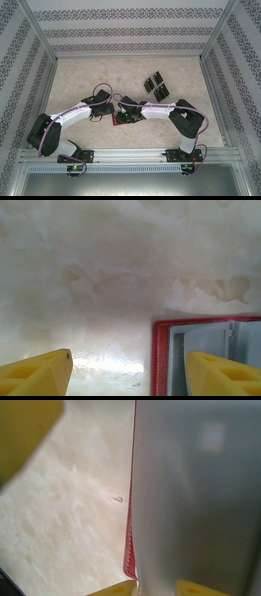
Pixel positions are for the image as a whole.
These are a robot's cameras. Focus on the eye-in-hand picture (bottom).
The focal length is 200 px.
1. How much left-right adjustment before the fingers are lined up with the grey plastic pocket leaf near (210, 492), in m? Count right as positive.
0.024
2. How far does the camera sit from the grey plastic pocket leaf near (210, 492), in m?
0.089
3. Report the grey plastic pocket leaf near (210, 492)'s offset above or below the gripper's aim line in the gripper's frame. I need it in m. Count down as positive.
-0.043
